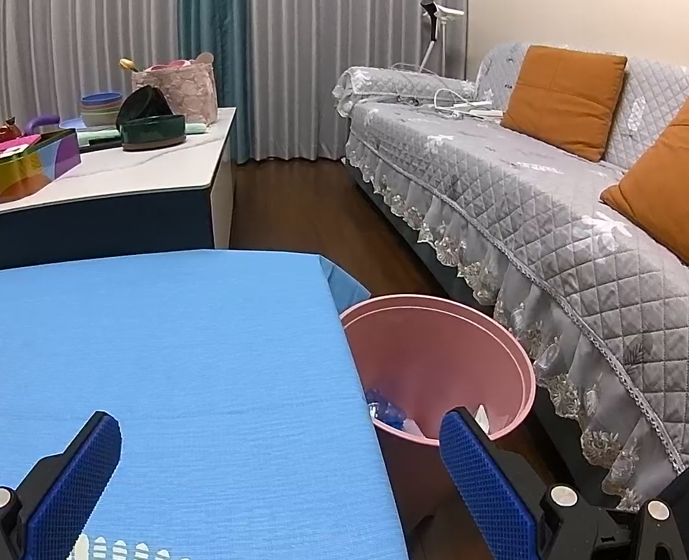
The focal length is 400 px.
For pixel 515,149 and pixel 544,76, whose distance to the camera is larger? Pixel 544,76, by depth.
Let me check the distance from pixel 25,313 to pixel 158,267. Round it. ~19 cm
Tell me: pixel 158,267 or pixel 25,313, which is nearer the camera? Pixel 25,313 is in front.
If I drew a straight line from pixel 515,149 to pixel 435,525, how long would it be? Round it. Best guess: 90 cm.
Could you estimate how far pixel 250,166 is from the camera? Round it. 216 cm or so.
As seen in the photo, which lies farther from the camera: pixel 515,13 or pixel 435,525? My answer is pixel 515,13.
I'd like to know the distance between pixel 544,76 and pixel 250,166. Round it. Close to 162 cm.
